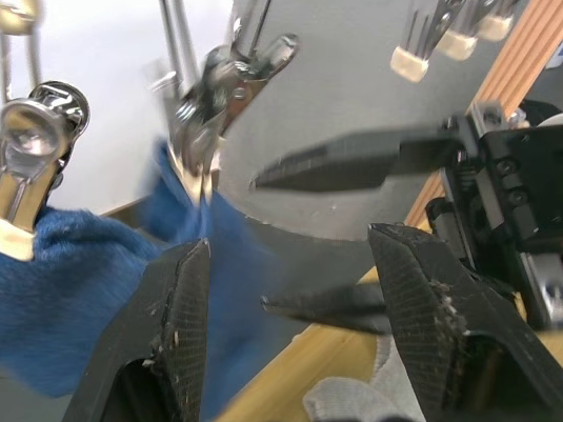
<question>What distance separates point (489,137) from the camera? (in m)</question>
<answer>Close to 0.140 meters.</answer>
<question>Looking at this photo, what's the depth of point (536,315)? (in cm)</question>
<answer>It's 12.9 centimeters away.</answer>
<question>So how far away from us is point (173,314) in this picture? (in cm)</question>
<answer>Around 7.0 centimeters.</answer>
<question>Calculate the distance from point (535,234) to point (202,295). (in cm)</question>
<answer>That's roughly 10.0 centimeters.</answer>
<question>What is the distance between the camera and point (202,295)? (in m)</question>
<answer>The depth is 0.094 meters.</answer>
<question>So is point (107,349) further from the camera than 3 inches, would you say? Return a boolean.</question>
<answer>False</answer>
